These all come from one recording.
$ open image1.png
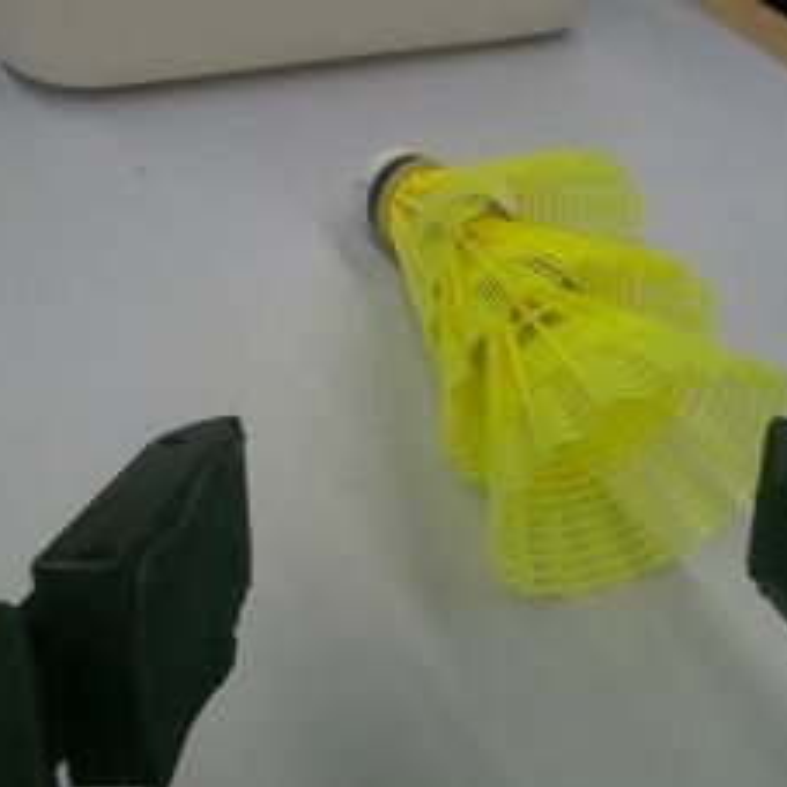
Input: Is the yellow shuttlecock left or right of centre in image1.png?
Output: right
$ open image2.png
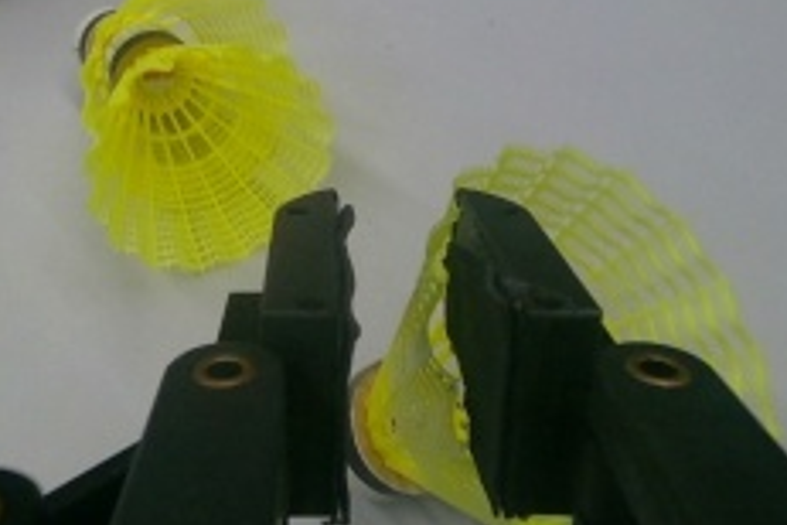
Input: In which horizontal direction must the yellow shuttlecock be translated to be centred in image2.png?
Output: right
